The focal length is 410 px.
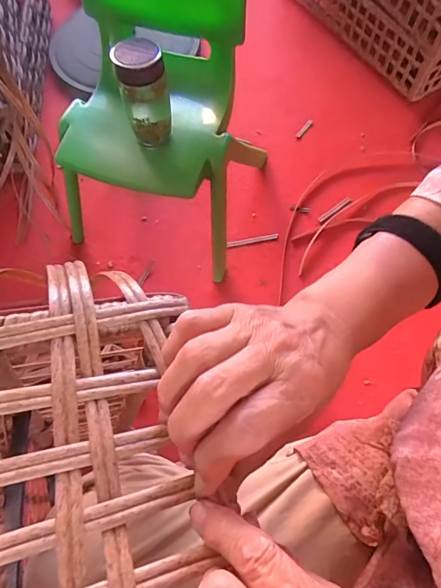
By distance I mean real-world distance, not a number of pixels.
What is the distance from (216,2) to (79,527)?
2.493 feet

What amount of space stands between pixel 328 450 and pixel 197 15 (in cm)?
72.8

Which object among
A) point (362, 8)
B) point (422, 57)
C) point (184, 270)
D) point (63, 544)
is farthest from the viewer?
point (362, 8)

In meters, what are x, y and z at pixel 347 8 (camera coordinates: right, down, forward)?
(0.417, -0.938, 1.349)

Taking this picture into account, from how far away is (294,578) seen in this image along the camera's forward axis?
0.557 ft

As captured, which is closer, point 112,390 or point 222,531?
point 222,531

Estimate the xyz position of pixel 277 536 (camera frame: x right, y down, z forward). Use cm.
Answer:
(4.2, 17.8, 30.3)

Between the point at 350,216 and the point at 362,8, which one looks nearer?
the point at 350,216

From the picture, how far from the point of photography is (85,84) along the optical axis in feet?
3.952

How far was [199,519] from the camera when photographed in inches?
8.10

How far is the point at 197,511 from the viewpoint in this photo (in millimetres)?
210

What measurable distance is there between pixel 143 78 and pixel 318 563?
65.0 cm

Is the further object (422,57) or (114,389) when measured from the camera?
(422,57)

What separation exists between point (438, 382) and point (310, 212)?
2.651 ft

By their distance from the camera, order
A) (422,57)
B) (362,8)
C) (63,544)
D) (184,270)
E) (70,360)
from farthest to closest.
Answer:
(362,8)
(422,57)
(184,270)
(70,360)
(63,544)

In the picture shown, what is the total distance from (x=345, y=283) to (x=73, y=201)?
74.8cm

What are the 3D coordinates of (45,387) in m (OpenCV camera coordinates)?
(-0.092, 0.050, 0.217)

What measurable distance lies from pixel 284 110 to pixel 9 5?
2.480 feet

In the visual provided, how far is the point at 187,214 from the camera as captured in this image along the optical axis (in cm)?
102.5

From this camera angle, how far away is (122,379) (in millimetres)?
230

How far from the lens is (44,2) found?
4.208 ft

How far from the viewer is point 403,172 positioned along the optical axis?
1088mm

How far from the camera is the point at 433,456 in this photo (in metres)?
0.223
